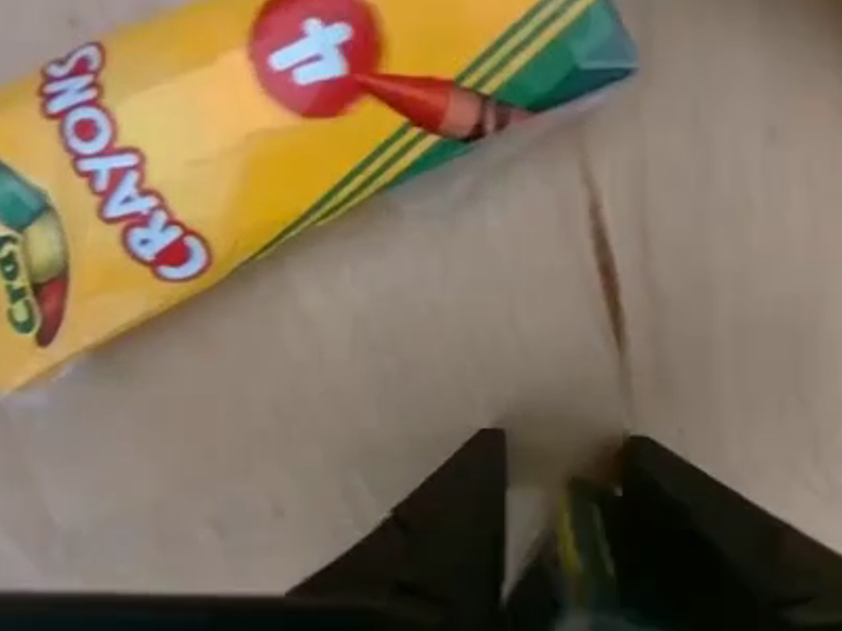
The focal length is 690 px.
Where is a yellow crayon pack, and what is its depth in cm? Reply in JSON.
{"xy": [87, 195], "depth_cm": 8.3}
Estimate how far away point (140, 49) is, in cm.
8.1
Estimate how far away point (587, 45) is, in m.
0.085
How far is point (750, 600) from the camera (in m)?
0.062
